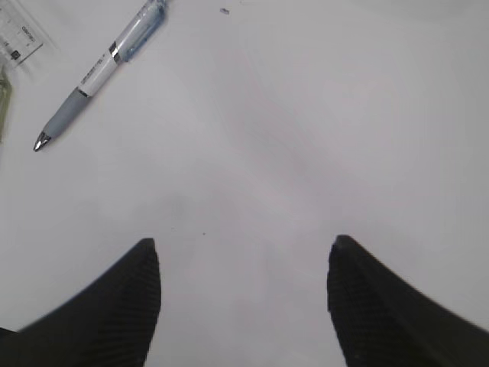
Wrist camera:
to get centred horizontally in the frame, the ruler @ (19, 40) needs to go right.
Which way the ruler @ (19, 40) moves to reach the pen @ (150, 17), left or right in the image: right.
